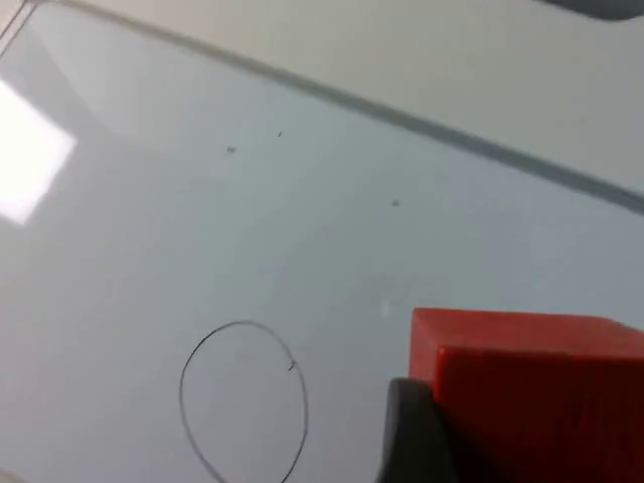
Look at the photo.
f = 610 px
- Figure out whether the surface at 445,59 or the red cube at 528,393 is nearer the camera.
- The red cube at 528,393.
- Tell me how far into the scene the surface at 220,417 sits, measured from the camera. Round it.
- 42 cm.
- If you measured from the camera, would the surface at 203,286 or the surface at 588,378 be closer?
- The surface at 588,378.
- What is the direct line distance between the red cube at 528,393 and the surface at 445,59? Round it.
- 46 cm.
- Camera-to-surface at 457,94 range? Round it.
- 51 cm.
- Depth of the surface at 508,342 from the viewer? Round it.
- 11 cm.
